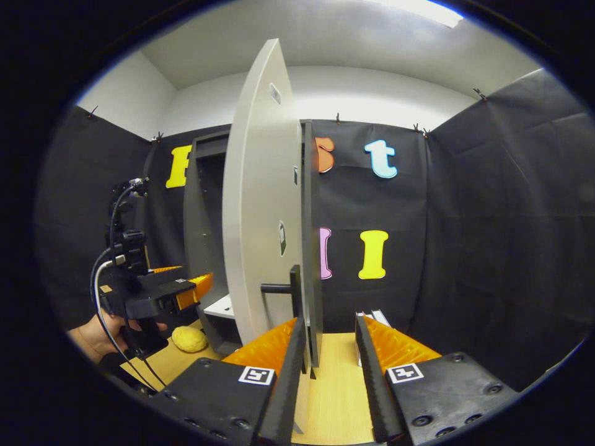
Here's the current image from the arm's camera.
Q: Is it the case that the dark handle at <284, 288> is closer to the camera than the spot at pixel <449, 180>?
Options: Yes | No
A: Yes
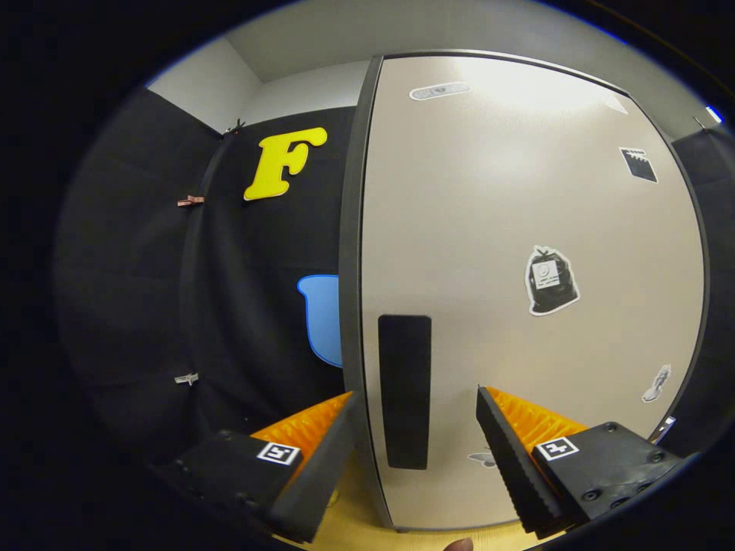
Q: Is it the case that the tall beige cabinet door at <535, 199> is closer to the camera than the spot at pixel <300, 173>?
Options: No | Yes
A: Yes
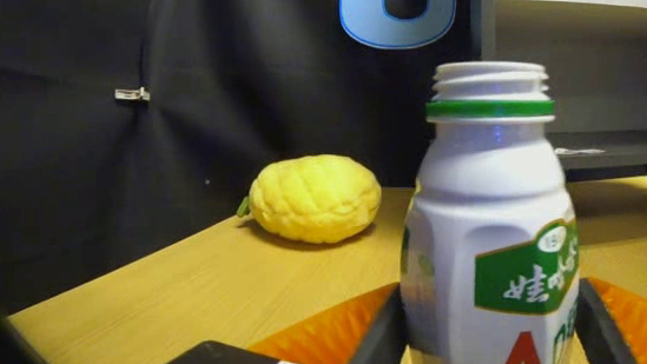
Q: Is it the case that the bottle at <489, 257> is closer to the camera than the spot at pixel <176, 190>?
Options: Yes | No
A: Yes
